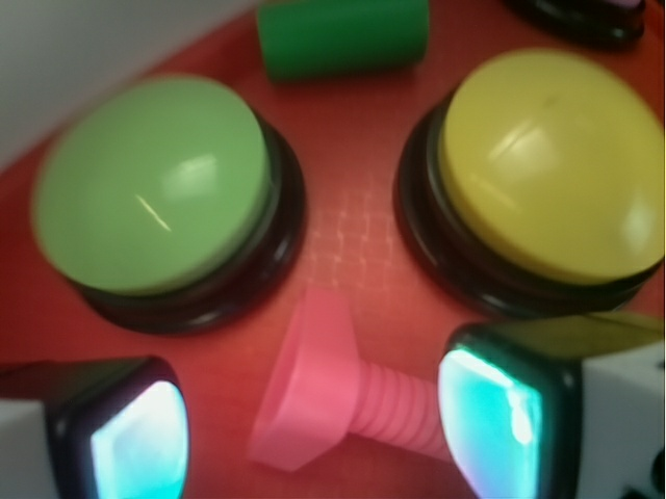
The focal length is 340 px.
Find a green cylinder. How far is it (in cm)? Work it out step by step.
Location: (310, 38)
Edges: (260, 40), (427, 40)
Size in the image = 427 - 260 = 167 px
Actual size ≈ 5.9 cm
Distance = focal length · actual size / size in the image = 340 · 5.9 / 167 = 12.0 cm
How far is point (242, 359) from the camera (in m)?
0.107
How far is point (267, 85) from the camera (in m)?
0.138
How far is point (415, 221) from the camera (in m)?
0.104
